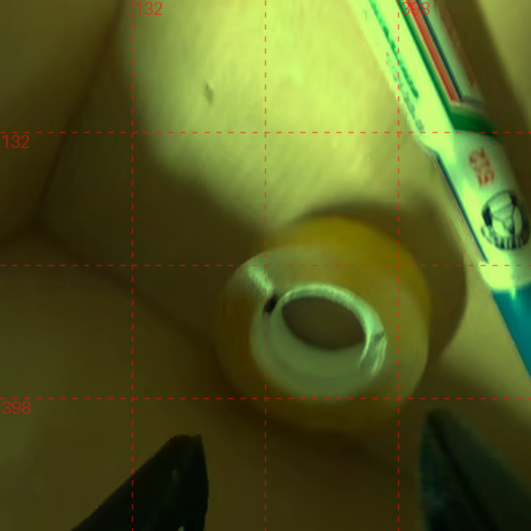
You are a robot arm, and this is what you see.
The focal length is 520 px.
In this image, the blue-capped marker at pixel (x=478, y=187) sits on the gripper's right.
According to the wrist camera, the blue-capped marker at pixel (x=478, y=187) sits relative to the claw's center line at 4.3 centimetres up.
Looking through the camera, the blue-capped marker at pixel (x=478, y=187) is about 11.3 centimetres away.
